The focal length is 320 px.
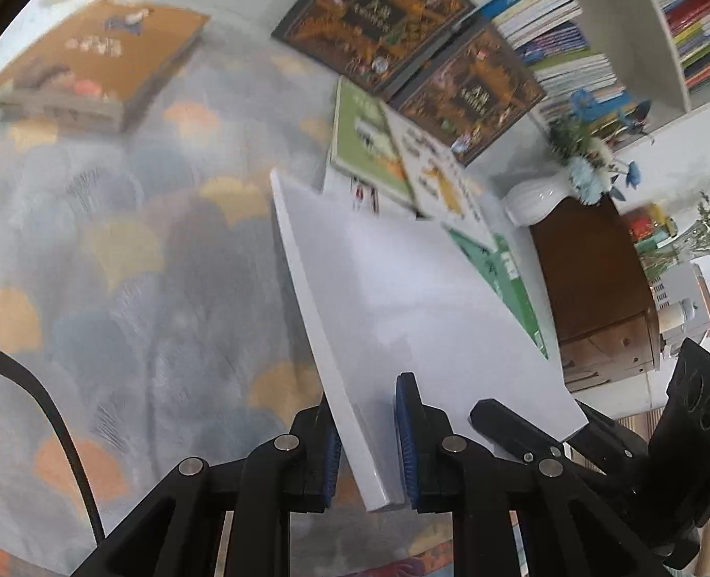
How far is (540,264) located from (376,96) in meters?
0.503

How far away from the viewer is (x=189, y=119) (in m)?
0.214

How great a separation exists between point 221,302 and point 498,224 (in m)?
0.511

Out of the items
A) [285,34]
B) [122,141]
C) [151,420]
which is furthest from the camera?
[285,34]

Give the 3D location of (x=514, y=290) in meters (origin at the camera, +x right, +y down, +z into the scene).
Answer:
(0.230, 0.001, 0.418)

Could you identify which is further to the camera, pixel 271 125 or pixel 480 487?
pixel 271 125

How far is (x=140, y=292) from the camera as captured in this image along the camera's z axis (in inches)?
5.97

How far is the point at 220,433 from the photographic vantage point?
15.1 centimetres

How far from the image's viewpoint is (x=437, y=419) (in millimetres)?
89

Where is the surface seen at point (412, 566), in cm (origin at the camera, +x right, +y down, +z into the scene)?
(4.2, 22.0, 17.6)

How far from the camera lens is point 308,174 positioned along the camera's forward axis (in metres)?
0.270

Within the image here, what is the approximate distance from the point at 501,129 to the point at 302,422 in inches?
22.79

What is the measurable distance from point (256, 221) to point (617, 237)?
2.229 feet

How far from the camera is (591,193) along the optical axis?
0.475m

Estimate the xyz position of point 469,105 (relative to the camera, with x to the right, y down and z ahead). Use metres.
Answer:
(0.187, -0.307, 0.441)

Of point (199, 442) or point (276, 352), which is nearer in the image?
point (199, 442)

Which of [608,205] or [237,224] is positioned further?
[608,205]

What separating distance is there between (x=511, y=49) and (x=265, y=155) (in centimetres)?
43.1

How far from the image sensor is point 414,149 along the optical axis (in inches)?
15.39

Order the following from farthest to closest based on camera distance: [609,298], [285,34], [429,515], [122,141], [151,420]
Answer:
1. [609,298]
2. [285,34]
3. [429,515]
4. [122,141]
5. [151,420]

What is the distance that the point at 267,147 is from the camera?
0.255m

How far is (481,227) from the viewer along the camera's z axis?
0.406 meters

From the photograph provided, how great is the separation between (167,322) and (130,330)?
0.024 m
